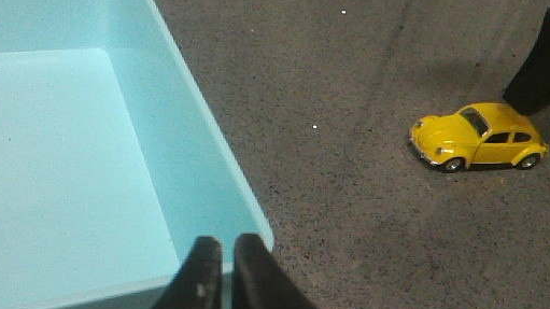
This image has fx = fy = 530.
[request] Does the yellow beetle surpass 2.2 cm in width? (yes/no)
[reply] Yes
[request] How far off is the yellow beetle from whoever took this picture? Give it in centimeters.
[reply] 40.8 cm
